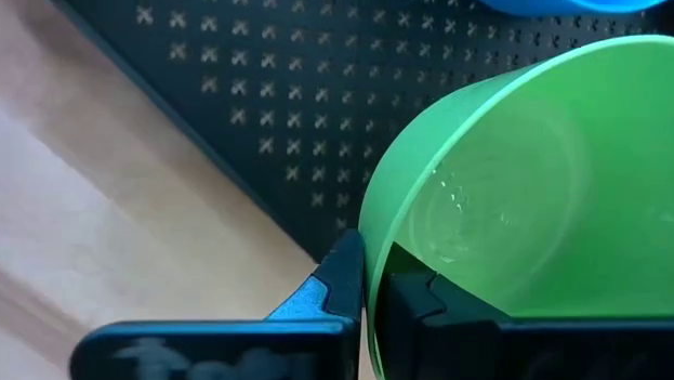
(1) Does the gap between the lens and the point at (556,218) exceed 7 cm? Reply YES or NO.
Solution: YES
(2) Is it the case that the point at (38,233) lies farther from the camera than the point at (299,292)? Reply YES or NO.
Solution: YES
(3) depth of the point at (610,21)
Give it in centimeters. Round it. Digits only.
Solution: 18
